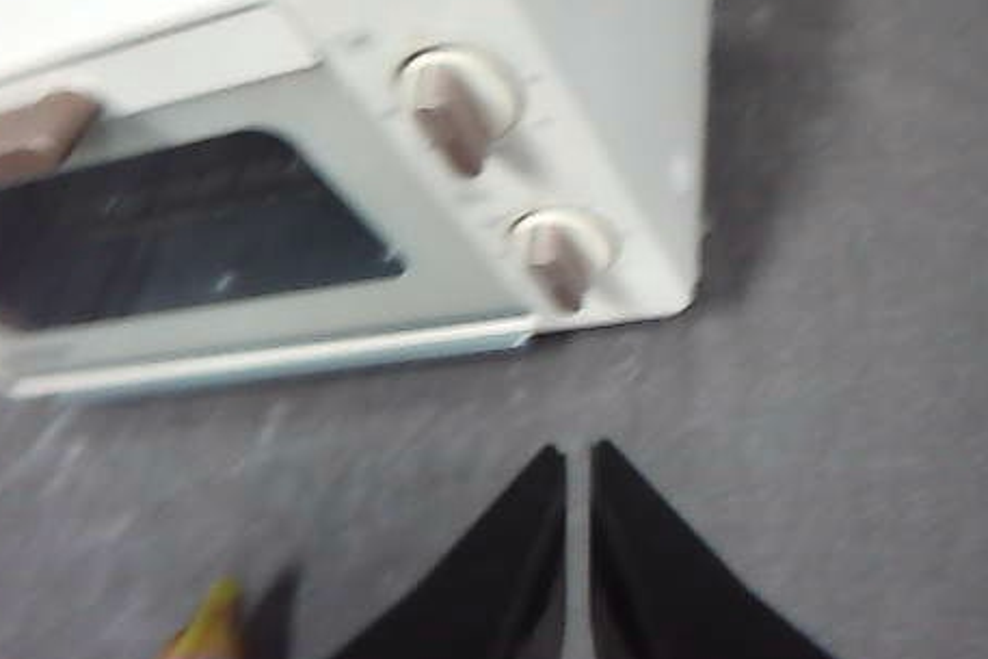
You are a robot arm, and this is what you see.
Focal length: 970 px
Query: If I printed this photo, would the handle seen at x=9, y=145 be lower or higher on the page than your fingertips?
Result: Higher.
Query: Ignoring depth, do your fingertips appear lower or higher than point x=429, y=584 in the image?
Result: Higher.
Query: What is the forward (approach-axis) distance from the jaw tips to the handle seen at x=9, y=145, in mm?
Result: Roughly 180 mm.
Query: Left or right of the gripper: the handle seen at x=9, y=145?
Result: Left.
